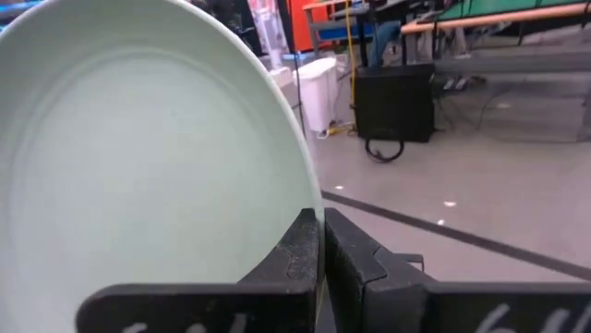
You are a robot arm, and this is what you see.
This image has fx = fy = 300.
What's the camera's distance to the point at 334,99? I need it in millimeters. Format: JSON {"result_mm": 3099}
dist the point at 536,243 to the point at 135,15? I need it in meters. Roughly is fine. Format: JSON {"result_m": 1.85}
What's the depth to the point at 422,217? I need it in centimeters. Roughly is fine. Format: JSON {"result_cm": 173}
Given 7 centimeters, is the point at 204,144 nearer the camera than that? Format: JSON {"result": false}
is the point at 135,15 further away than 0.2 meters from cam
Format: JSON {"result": false}
